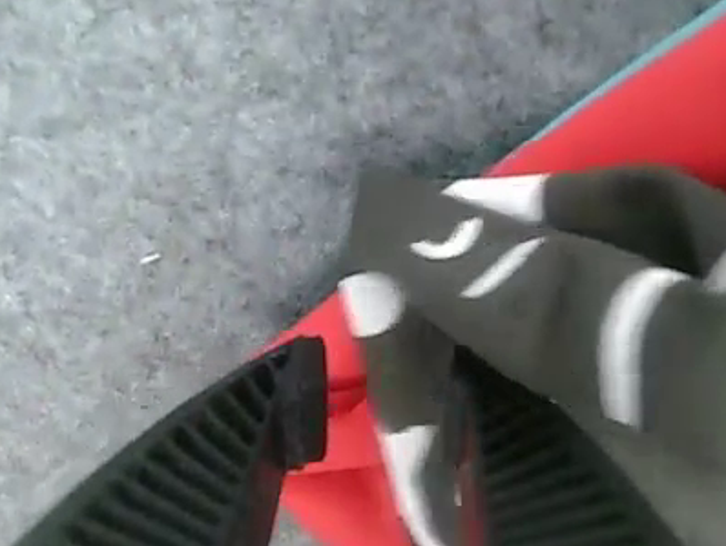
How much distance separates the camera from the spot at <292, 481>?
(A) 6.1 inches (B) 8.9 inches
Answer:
A
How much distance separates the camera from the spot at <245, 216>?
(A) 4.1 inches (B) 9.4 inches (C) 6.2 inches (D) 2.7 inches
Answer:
C
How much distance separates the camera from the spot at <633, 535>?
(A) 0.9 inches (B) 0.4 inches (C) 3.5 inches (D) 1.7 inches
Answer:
C
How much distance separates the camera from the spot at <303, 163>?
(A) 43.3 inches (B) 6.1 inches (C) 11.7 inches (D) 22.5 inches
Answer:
B
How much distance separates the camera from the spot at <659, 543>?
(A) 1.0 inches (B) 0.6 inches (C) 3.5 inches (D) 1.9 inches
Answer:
C
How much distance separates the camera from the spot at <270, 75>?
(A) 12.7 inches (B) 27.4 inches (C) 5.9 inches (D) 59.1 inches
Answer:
C
